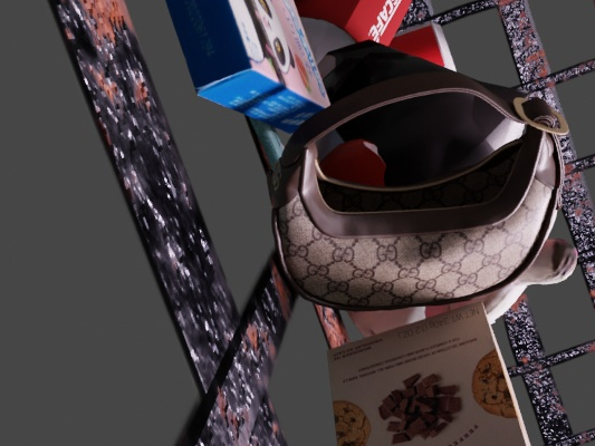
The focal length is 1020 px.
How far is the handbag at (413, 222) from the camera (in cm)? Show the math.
Edge pixels: (272, 188), (560, 188)
Physical size: about 15.5 cm
Size in pixels = 560 - 272 = 288 px
Distance = focal length * physical size / size in pixels = 1020 * 15.5 / 288 = 54.9 cm
